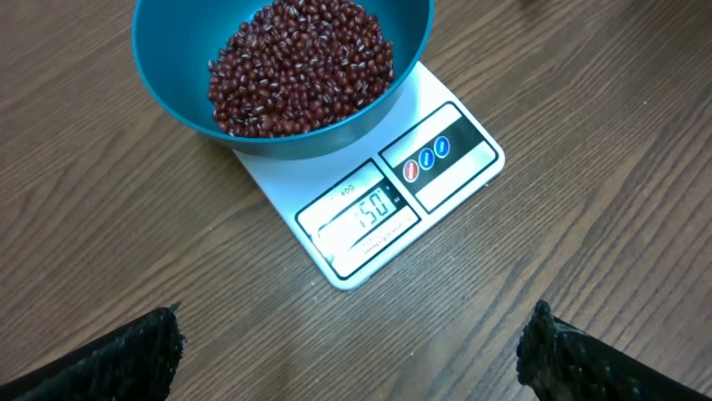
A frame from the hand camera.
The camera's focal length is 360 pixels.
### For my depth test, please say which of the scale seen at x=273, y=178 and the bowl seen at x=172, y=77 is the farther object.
The scale.

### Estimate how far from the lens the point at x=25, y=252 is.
10.6 inches.

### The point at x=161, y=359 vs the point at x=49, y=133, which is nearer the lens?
The point at x=161, y=359.

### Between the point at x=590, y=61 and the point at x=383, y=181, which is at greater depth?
The point at x=590, y=61.

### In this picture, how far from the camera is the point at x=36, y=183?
11.3 inches.

